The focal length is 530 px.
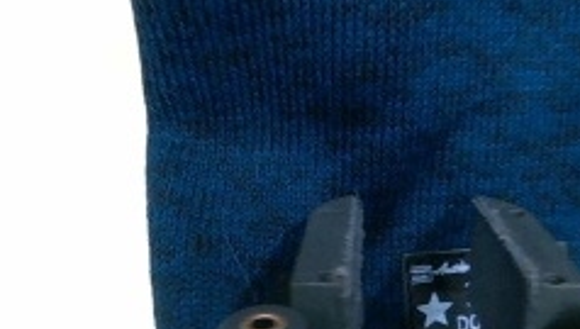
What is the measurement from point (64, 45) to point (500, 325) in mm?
146

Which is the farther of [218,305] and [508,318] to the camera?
[218,305]

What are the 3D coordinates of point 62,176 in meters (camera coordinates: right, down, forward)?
(-0.059, 0.004, 0.149)

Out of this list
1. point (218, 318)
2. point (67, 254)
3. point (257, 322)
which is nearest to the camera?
point (257, 322)

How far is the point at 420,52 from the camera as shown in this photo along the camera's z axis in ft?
0.36

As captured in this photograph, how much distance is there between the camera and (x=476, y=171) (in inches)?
4.48

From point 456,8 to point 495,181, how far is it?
0.126ft

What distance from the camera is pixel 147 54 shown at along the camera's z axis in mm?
110

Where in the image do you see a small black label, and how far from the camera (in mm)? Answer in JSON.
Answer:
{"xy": [442, 296], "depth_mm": 109}

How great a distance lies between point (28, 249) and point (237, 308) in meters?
0.06

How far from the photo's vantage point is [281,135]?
0.11m

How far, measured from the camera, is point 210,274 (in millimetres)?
106

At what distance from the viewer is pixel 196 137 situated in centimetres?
11.2

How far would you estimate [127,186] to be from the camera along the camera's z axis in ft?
0.48

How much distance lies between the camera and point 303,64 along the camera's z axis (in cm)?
10.8

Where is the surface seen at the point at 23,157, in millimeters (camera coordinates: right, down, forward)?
(-69, -1, 152)

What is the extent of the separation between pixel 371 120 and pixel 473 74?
2.4cm

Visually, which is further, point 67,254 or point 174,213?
point 67,254
